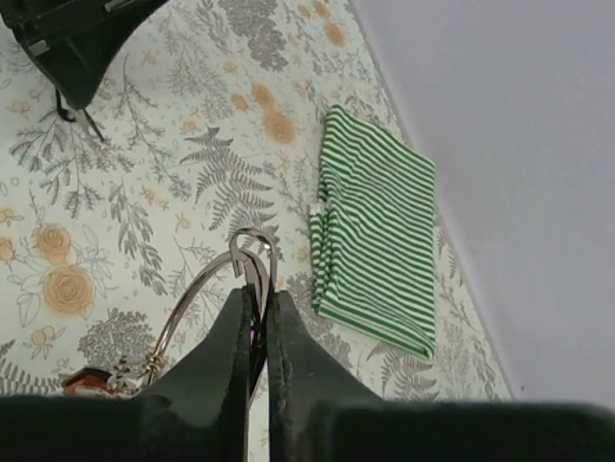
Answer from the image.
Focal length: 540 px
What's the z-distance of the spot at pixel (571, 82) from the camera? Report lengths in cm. 66 cm.
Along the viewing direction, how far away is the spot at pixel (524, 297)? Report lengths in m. 0.74 m.
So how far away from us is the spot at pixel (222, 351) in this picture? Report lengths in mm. 98 mm.
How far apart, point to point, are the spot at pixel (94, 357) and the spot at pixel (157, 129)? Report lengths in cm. 23 cm.
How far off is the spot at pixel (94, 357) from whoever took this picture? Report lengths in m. 0.41 m.
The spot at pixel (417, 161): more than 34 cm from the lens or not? Yep.
